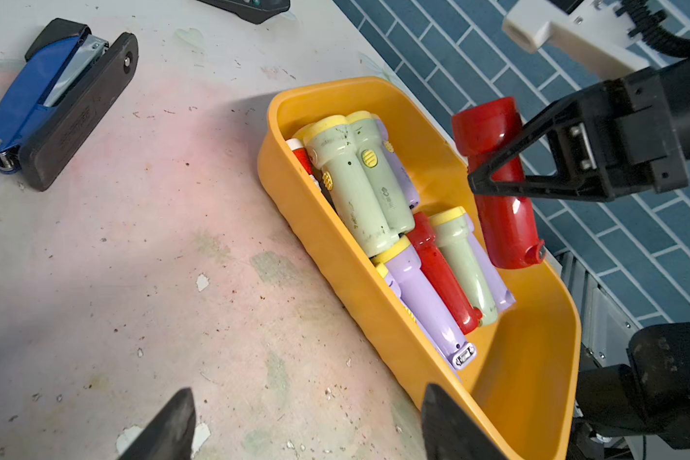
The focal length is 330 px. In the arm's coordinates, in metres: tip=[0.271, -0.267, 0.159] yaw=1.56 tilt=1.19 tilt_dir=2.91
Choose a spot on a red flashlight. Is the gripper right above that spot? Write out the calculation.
Red flashlight: at (486, 125)
Where the gripper would land: (189, 434)
Offset right in the image ≈ 0.140 m
Offset up in the image ≈ 0.172 m
Image right, in the arm's axes = (cos(yaw), sin(yaw)) = (cos(1.56), sin(1.56)) = (0.011, 1.000)
Image up, in the arm's axes = (-sin(yaw), cos(yaw)) = (-1.000, 0.011)
Move = offset right * image right + offset up * image up = 0.140 * (0.011, 1.000) + 0.172 * (-1.000, 0.011) = (-0.170, 0.142) m
Target = tip + move = (0.271, -0.267) + (-0.170, 0.142) = (0.101, -0.125) m
Length of the move = sqrt((-0.170)^2 + 0.142^2) = 0.222 m
Lined up (within 0.02 m)? 0.222 >= 0.02, so no
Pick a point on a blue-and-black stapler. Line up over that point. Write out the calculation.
Blue-and-black stapler: at (76, 74)
Where the gripper would land: (189, 434)
Offset right in the image ≈ -0.140 m
Offset up in the image ≈ 0.212 m
Image right, in the arm's axes = (cos(yaw), sin(yaw)) = (cos(1.56), sin(1.56)) = (0.011, 1.000)
Image up, in the arm's axes = (-sin(yaw), cos(yaw)) = (-1.000, 0.011)
Move = offset right * image right + offset up * image up = -0.140 * (0.011, 1.000) + 0.212 * (-1.000, 0.011) = (-0.214, -0.138) m
Target = tip + move = (0.271, -0.267) + (-0.214, -0.138) = (0.057, -0.405) m
Length of the move = sqrt((-0.214)^2 + (-0.138)^2) = 0.255 m
Lined up before moving (within 0.02 m)? 0.255 >= 0.02, so no
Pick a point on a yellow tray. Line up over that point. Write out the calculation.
Yellow tray: at (515, 391)
Where the gripper would land: (189, 434)
Offset right in the image ≈ 0.297 m
Offset up in the image ≈ 0.041 m
Image right, in the arm's axes = (cos(yaw), sin(yaw)) = (cos(1.56), sin(1.56)) = (0.011, 1.000)
Image up, in the arm's axes = (-sin(yaw), cos(yaw)) = (-1.000, 0.011)
Move = offset right * image right + offset up * image up = 0.297 * (0.011, 1.000) + 0.041 * (-1.000, 0.011) = (-0.038, 0.297) m
Target = tip + move = (0.271, -0.267) + (-0.038, 0.297) = (0.233, 0.030) m
Length of the move = sqrt((-0.038)^2 + 0.297^2) = 0.299 m
Lined up before moving (within 0.02 m)? 0.299 >= 0.02, so no
